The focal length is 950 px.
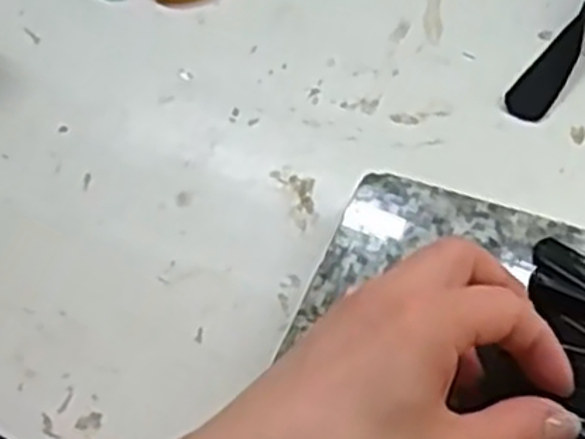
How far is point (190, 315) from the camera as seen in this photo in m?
0.426

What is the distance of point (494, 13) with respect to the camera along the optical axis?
50.3 cm

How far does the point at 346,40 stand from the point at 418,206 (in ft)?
0.429

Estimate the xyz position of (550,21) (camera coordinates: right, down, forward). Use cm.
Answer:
(13.8, -10.6, 49.3)

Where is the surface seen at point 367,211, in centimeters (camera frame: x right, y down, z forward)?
(3.3, -0.3, 41.2)

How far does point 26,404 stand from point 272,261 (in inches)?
4.58

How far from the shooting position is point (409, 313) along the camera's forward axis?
30.1cm

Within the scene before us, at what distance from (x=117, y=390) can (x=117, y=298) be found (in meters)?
0.042

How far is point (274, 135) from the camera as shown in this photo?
1.558ft

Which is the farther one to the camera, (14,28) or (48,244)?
(14,28)

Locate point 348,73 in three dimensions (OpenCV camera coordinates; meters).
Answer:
(0.029, -0.076, 0.490)

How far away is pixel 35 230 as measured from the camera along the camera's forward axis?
459 millimetres

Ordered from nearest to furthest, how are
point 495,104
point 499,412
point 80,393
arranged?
point 499,412 < point 80,393 < point 495,104

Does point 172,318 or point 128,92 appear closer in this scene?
point 172,318

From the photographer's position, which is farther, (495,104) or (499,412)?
(495,104)

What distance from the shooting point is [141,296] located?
43.4cm

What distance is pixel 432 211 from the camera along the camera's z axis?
411 millimetres

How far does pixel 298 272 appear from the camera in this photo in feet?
1.415

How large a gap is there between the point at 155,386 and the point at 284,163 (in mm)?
122

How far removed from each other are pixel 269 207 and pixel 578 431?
0.602 feet

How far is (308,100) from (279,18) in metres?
0.064

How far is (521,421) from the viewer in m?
0.316

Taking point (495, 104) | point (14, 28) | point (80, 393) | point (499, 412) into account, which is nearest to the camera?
point (499, 412)
